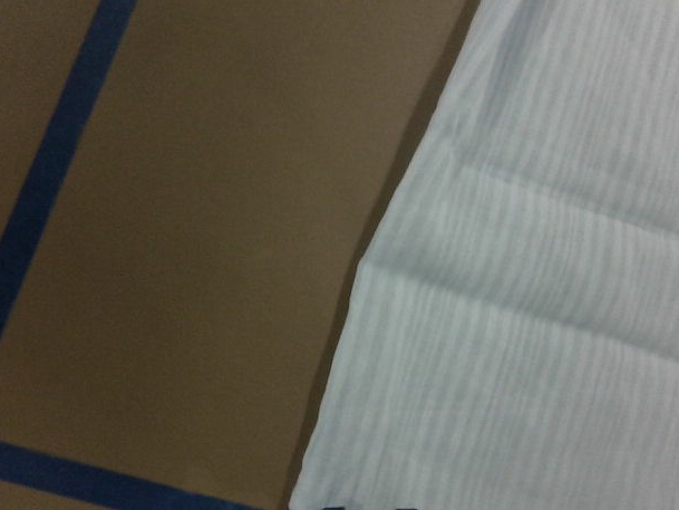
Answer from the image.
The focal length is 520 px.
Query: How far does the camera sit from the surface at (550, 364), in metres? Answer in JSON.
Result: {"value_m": 0.17}
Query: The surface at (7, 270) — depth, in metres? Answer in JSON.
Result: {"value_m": 0.15}
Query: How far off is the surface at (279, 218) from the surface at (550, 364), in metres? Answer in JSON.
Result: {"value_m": 0.10}
